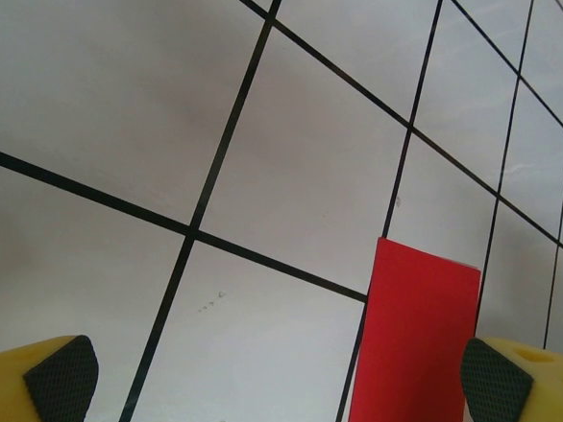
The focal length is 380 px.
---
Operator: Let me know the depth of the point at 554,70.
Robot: around 32.6 cm
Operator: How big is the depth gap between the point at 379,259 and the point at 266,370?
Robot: around 4.0 cm
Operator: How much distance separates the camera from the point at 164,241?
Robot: around 13.7 cm
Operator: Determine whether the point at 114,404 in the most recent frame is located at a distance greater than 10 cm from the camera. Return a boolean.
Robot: true
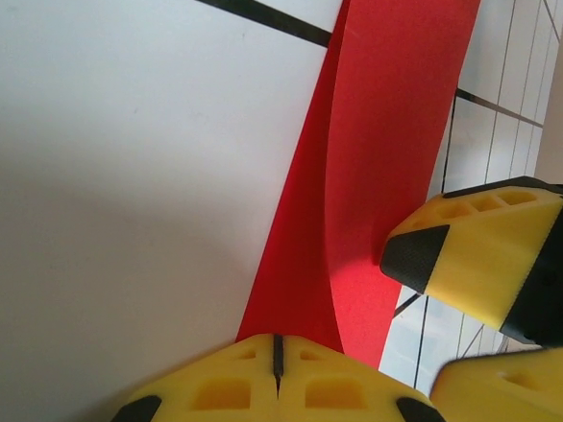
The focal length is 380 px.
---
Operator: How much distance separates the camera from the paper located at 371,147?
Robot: around 12.1 cm
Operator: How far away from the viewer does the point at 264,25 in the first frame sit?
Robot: around 16.6 cm
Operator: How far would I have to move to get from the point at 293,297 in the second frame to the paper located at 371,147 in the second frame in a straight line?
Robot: around 5.5 cm
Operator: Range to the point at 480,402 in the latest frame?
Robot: around 7.6 cm
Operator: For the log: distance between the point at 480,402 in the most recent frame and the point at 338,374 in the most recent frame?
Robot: around 3.0 cm
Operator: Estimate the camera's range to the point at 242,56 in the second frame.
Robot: around 7.5 cm
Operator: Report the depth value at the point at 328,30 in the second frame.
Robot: around 9.7 cm
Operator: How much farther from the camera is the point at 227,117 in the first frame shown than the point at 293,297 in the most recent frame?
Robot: 5.4 cm
